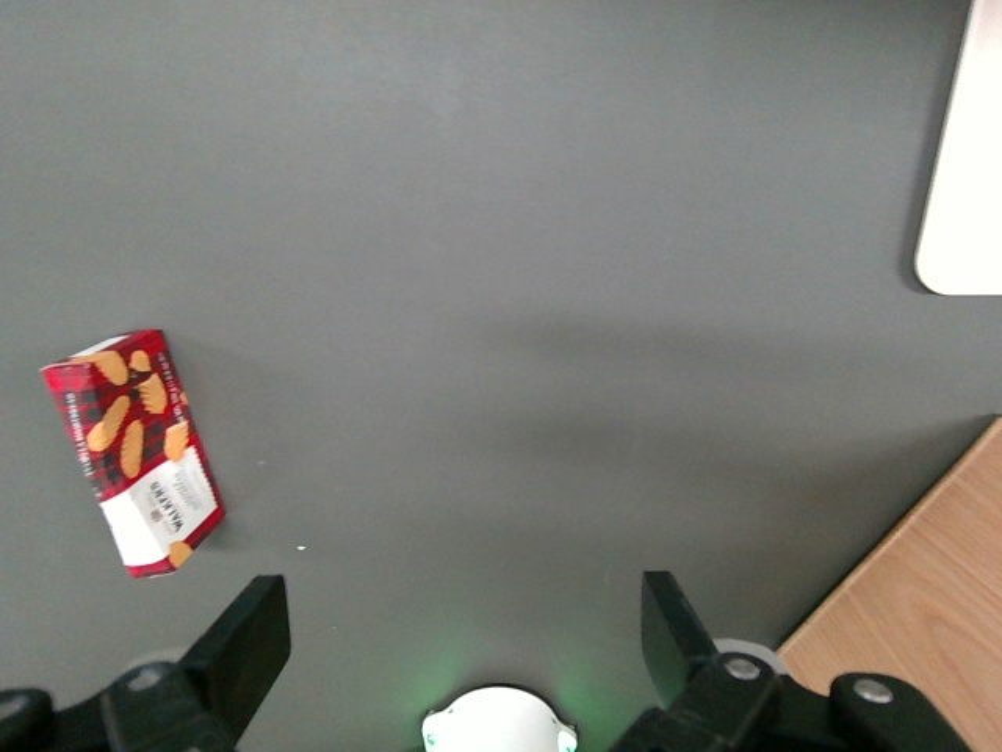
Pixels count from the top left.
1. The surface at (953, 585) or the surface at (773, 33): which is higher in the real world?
The surface at (953, 585).
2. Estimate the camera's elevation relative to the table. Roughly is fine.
Approximately 56 centimeters.
